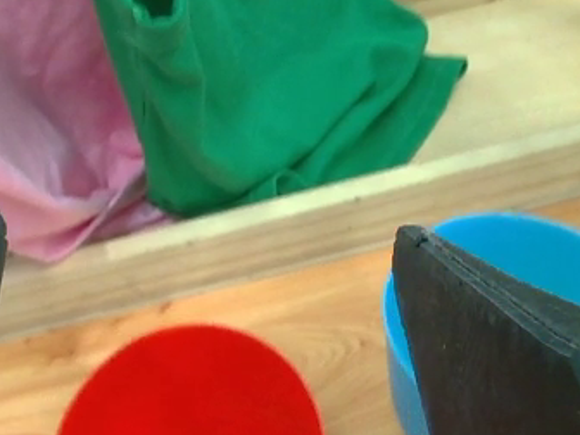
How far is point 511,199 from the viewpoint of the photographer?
0.446m

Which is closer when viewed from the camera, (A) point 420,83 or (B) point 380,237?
(B) point 380,237

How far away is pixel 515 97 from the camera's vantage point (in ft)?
1.710

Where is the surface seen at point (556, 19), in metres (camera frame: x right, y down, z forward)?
(0.219, -0.165, 0.576)

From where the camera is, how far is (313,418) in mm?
218

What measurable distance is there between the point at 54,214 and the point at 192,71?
11.9 cm

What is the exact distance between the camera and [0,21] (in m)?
0.359

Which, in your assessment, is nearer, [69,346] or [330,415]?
[330,415]

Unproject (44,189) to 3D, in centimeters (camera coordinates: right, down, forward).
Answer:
(-13.5, -1.5, 35.8)

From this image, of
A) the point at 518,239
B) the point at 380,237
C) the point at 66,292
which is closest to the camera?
the point at 518,239

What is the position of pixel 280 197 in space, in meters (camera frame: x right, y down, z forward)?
(-0.007, -0.013, 0.435)

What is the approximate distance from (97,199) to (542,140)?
0.273m

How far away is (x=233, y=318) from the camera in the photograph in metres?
0.424

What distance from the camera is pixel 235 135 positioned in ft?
1.314

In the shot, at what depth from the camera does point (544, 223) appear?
0.803 ft

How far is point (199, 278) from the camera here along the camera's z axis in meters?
0.430

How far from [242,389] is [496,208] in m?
0.259

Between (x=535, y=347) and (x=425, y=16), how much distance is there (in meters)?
0.543

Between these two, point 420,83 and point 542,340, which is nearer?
point 542,340

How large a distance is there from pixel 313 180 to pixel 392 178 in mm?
61

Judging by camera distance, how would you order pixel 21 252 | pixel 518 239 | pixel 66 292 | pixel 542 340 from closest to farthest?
1. pixel 542 340
2. pixel 518 239
3. pixel 21 252
4. pixel 66 292

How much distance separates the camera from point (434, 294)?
0.131 metres

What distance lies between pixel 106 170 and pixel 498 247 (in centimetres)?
31.3
